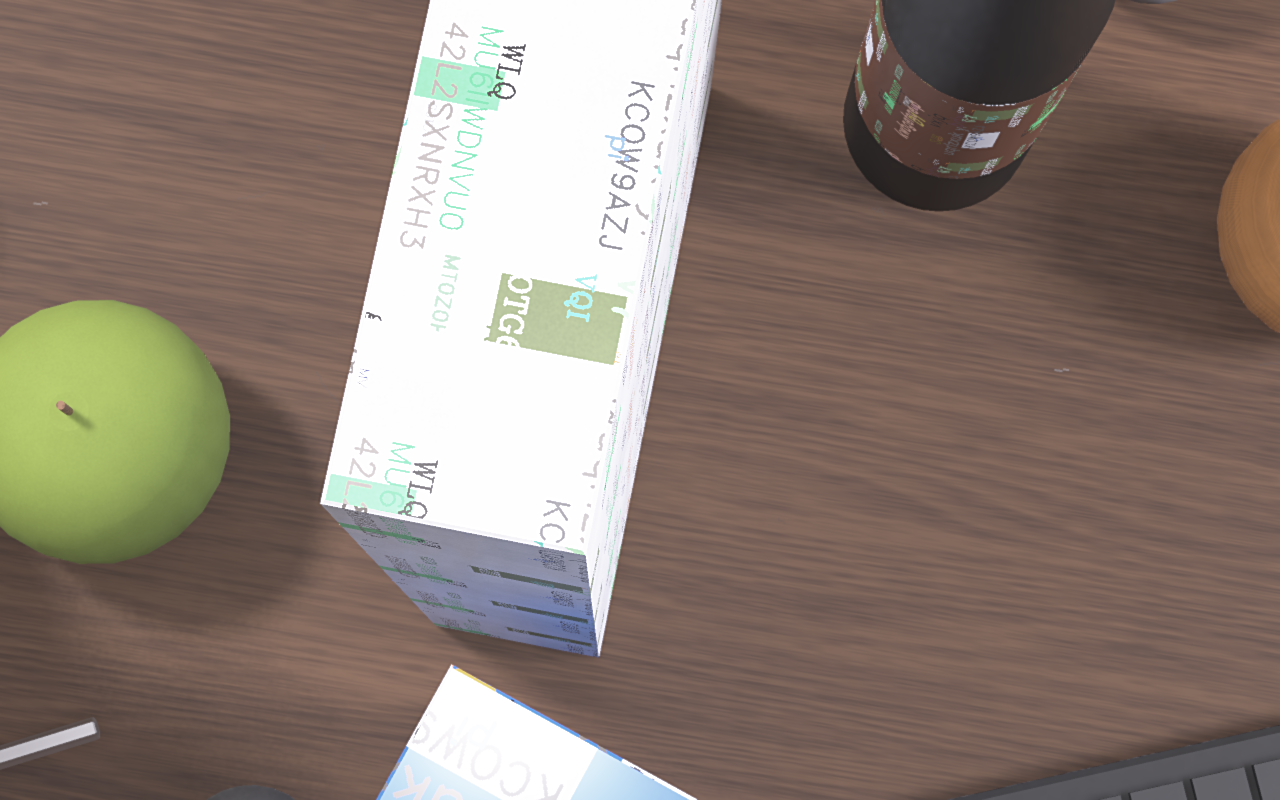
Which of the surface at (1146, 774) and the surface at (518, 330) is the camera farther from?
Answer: The surface at (1146, 774) is the farther one.
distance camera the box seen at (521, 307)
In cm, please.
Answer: The depth is 46.1 cm.
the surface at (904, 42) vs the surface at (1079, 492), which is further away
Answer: The surface at (1079, 492), by depth.
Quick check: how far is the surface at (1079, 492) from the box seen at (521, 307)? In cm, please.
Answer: About 33.2 cm apart.
